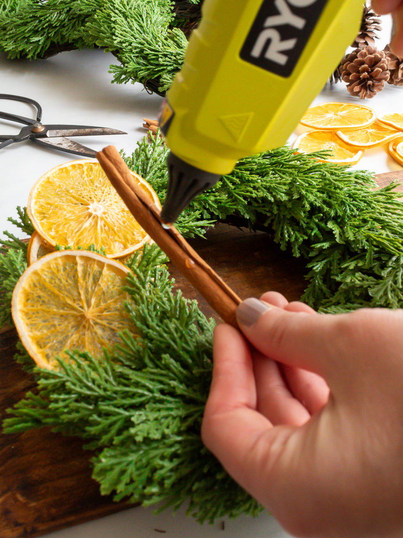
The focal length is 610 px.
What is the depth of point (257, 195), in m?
0.322
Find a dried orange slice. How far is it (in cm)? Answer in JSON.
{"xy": [86, 209], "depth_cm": 30.0}
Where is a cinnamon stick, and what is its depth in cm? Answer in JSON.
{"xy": [169, 238], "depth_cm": 25.2}
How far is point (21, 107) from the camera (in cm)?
45.8
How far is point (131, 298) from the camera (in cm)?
26.0
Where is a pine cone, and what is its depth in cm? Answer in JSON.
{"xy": [364, 71], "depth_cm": 51.9}
